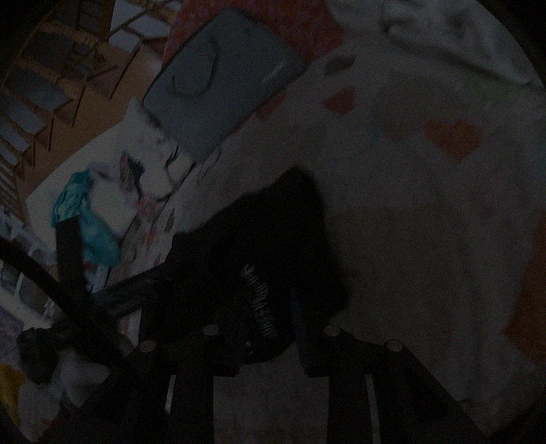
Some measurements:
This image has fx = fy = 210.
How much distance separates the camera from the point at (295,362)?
about 125 mm
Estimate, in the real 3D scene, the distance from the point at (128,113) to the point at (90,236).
about 535 mm
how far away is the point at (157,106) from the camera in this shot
about 434 mm
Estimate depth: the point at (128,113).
about 498 mm
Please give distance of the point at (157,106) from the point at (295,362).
about 630 mm
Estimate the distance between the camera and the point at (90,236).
about 657 mm
